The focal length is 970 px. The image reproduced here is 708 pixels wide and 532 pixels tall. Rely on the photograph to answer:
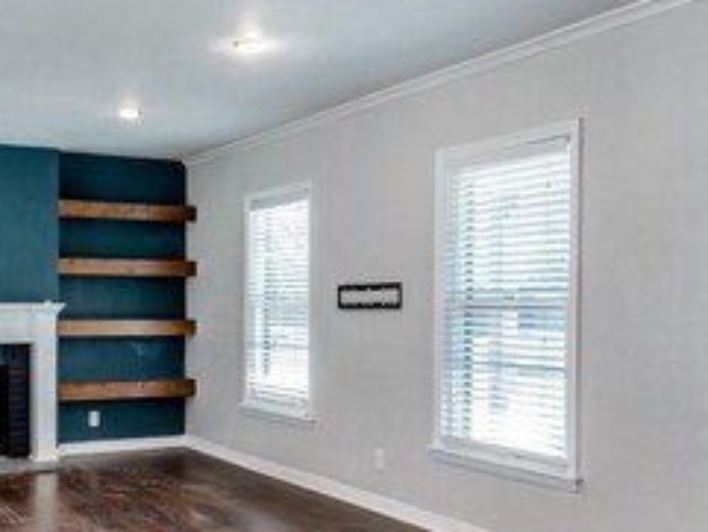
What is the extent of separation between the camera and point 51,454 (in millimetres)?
7185

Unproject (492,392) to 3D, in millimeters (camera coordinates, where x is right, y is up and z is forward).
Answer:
(682, -655, 5091)

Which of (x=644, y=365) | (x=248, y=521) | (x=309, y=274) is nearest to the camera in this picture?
(x=644, y=365)

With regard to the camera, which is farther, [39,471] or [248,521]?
[39,471]

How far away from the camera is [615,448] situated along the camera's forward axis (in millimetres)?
4406

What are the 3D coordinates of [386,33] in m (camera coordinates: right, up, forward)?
(0.13, 1.07, 4.61)

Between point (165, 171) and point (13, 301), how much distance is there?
72.0 inches

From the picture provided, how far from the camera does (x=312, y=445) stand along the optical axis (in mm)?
6509

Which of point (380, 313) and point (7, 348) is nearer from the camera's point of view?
point (380, 313)

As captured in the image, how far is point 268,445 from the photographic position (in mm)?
7011

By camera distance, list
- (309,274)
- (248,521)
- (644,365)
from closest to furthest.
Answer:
(644,365)
(248,521)
(309,274)

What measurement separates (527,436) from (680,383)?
0.93m

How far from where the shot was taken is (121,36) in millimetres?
4496

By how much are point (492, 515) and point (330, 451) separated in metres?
1.56

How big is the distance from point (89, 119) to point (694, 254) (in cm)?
396

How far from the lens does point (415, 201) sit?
5.64 meters

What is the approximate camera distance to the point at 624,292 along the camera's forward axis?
174 inches

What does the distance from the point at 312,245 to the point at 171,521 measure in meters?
2.13

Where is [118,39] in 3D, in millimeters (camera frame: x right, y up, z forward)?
(-1129, 1074, 4539)

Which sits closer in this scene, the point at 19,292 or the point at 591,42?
the point at 591,42

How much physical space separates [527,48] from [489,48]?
0.18 metres

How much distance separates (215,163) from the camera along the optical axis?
25.7ft

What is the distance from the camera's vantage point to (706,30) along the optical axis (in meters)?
4.12
